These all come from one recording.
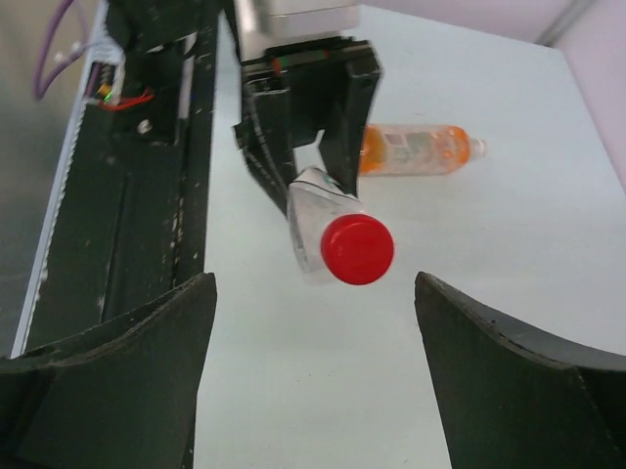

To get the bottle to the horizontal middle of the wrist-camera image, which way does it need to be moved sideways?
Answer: Left
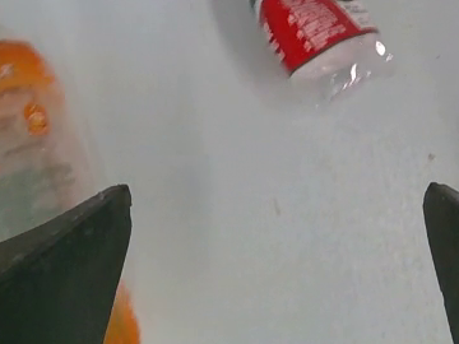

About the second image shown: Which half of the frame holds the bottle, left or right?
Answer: Left
